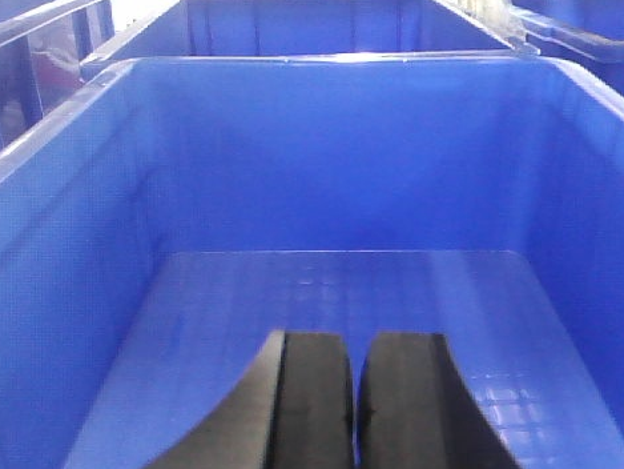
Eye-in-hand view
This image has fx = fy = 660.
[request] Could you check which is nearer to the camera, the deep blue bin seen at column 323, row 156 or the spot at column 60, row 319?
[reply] Pretty sure it's the spot at column 60, row 319.
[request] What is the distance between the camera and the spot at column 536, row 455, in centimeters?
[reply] Looks like 34.1 cm.
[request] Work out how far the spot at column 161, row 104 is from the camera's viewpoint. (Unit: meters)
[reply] About 0.486 m.
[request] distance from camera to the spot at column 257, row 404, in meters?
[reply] I'd say 0.095 m.
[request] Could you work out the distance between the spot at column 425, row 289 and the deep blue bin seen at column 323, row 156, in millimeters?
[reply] About 129 mm, straight-line.
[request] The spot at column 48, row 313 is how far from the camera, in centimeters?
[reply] 32.6 cm or so.
